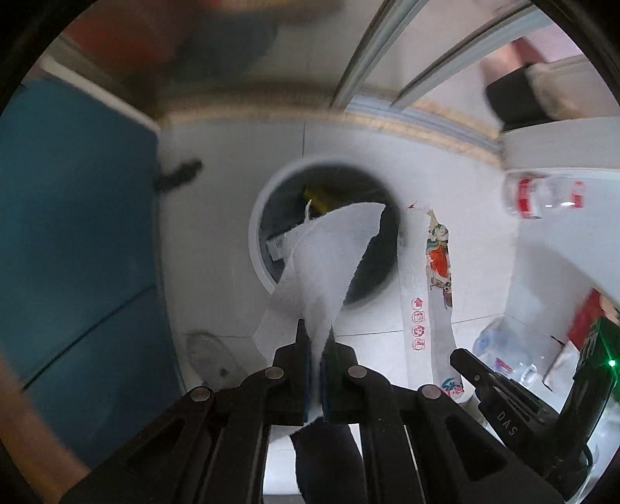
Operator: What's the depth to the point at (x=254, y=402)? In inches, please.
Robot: 2.4in
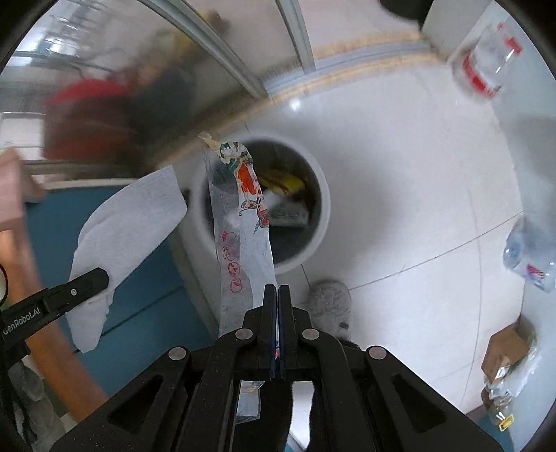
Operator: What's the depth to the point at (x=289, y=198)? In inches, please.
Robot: 19.3in
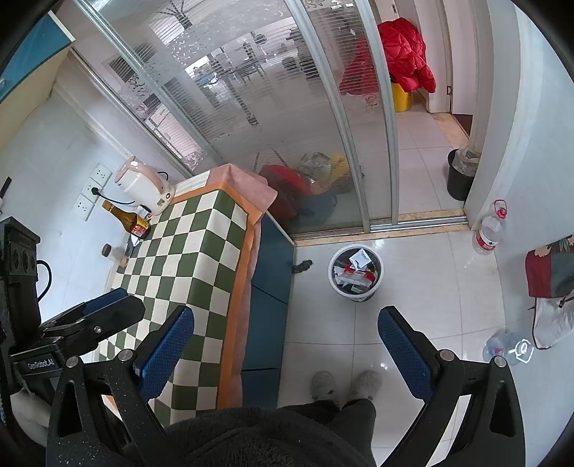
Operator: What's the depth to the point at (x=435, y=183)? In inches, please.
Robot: 47.7in
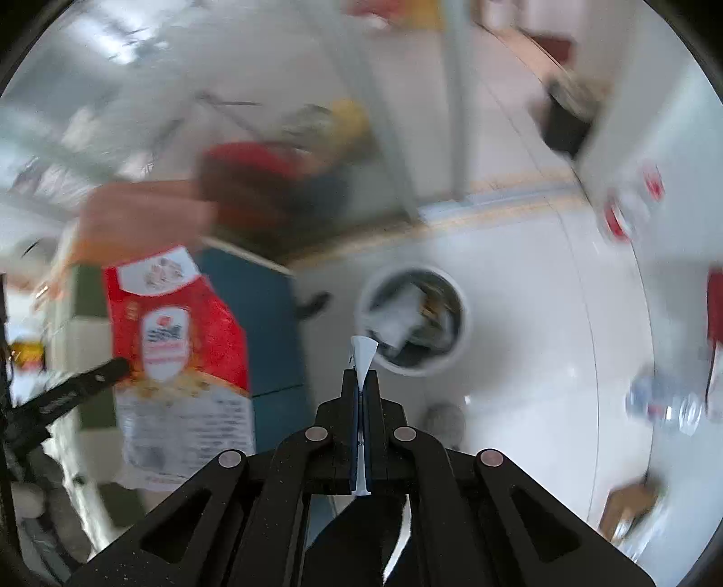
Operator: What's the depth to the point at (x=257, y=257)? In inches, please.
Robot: 28.7in
